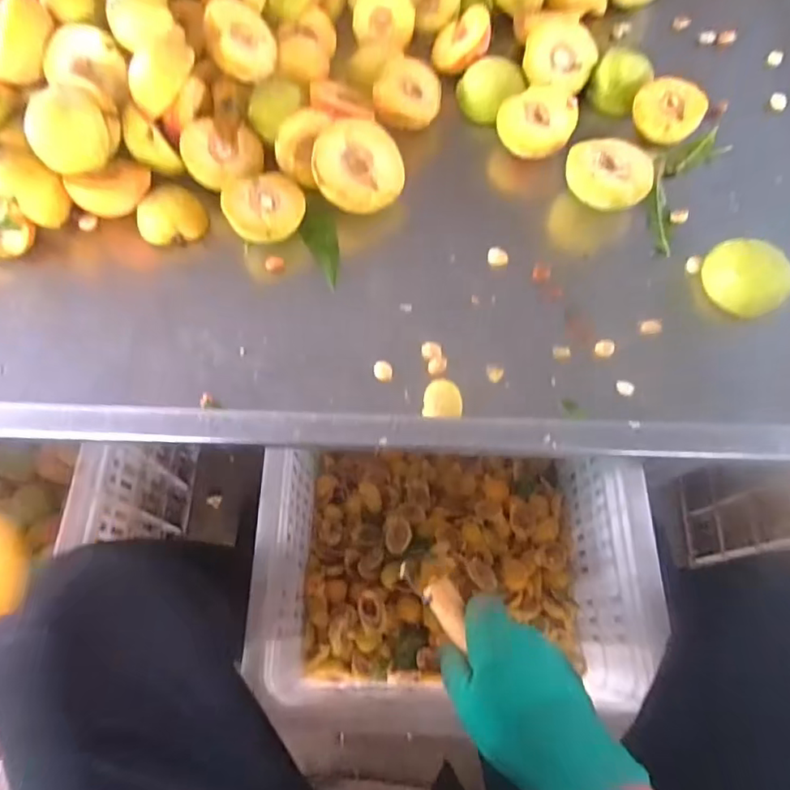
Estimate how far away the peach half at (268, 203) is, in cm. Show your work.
Endpoints: (220, 208), (306, 208)
Actual size ~ 7.2 cm
Size in pixels = 306 - 220 = 86 px
Focal length ~ 550 px
Depth = focal length * actual size / size in pixels = 550 * 7.2 / 86 = 46.0 cm
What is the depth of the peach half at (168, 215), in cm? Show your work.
Endpoints: (135, 216), (208, 216)
Actual size ~ 6.2 cm
Size in pixels = 208 - 135 = 73 px
Depth = focal length * actual size / size in pixels = 550 * 6.2 / 73 = 46.7 cm
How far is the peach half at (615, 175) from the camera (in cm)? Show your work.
Endpoints: (565, 174), (654, 174)
Actual size ~ 7.7 cm
Size in pixels = 654 - 565 = 89 px
Depth = focal length * actual size / size in pixels = 550 * 7.7 / 89 = 47.6 cm
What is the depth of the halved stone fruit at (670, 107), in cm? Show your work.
Endpoints: (631, 108), (708, 108)
Actual size ~ 7.0 cm
Size in pixels = 708 - 631 = 77 px
Depth = focal length * actual size / size in pixels = 550 * 7.0 / 77 = 50.0 cm
